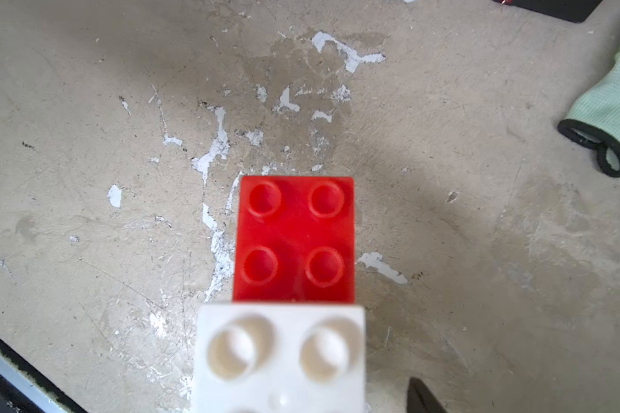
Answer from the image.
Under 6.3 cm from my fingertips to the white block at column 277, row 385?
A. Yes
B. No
A

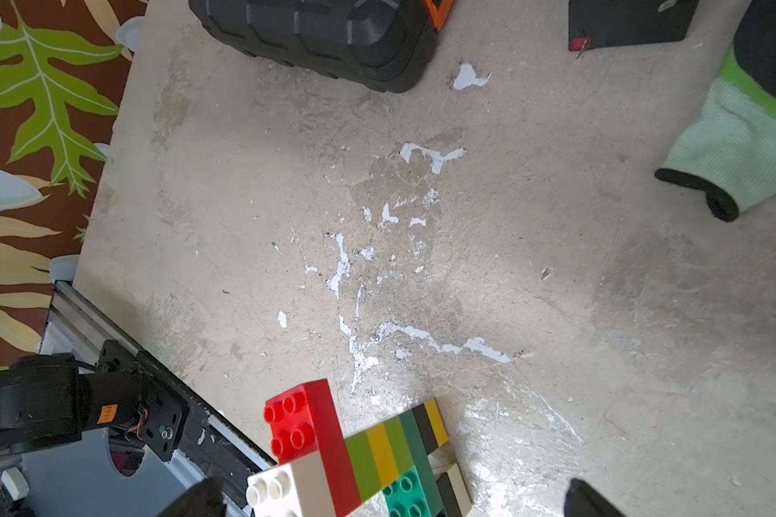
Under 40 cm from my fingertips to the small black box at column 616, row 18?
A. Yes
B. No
A

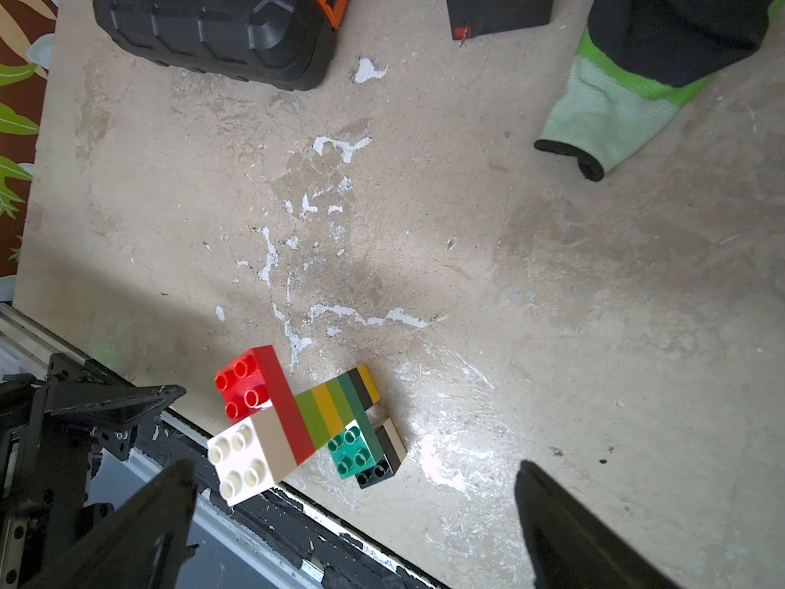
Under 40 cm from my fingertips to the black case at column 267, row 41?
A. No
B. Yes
B

